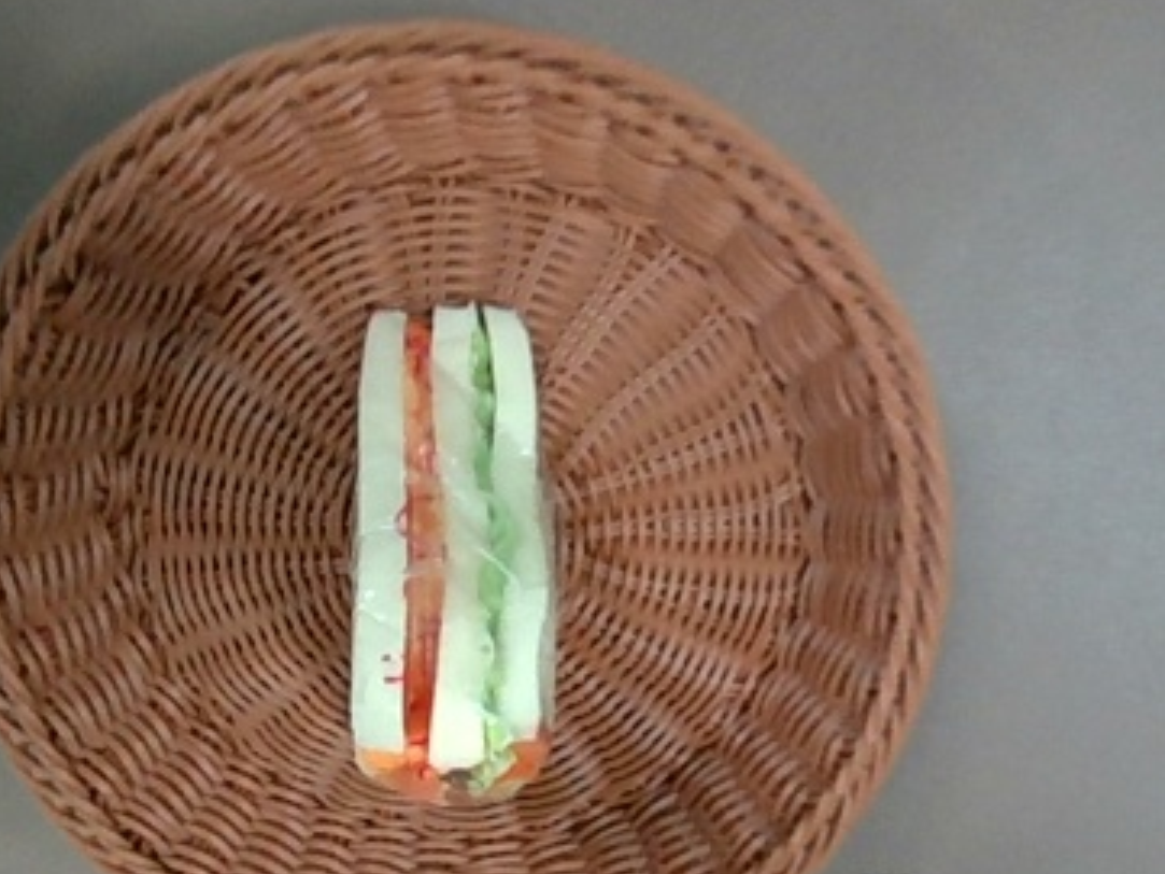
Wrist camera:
Q1. If I'm looking through this camera, how far away is the sandwich at (446, 553)?
A1. 31.9 centimeters.

Q2. What's the spatial distance between the sandwich at (446, 553) and the basket at (91, 662)?
A2. 14.7 centimeters.

Q3. is the sandwich at (446, 553) thinner than 7 centimeters across
A3. Yes.

Q4. From the camera, how far is the basket at (91, 662)?
A4. 39.1 centimeters.

